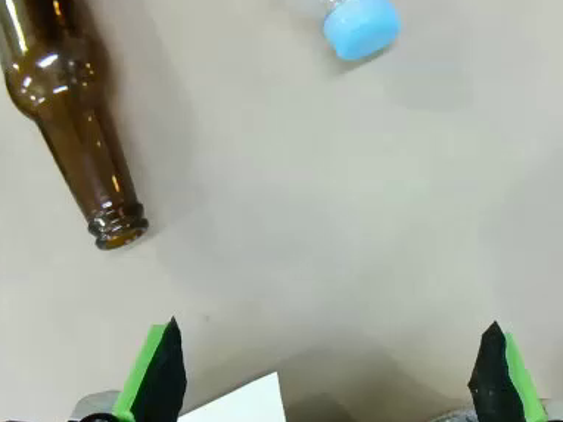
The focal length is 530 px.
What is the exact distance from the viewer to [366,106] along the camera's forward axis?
0.779ft

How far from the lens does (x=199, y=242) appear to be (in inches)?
9.68

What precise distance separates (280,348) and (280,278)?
0.032 metres

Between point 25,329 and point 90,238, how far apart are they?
0.212 feet

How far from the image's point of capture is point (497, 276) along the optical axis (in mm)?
217

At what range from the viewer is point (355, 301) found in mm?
228

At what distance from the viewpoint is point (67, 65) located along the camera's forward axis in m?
0.228

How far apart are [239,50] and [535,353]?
0.198 meters

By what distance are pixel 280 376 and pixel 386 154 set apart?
0.362ft

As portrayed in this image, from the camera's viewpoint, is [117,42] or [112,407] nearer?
[112,407]

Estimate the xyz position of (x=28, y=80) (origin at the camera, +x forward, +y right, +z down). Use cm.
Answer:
(22.4, -11.7, -6.1)

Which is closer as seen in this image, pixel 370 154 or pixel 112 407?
pixel 112 407

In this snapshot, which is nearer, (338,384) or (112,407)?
(112,407)

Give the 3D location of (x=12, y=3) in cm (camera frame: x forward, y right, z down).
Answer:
(22.6, -13.3, -10.3)

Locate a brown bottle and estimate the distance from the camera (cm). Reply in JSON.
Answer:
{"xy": [61, 71], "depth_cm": 22.7}

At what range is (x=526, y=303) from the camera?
0.212 meters

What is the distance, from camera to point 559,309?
20.8 centimetres

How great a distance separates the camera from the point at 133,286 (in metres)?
0.251
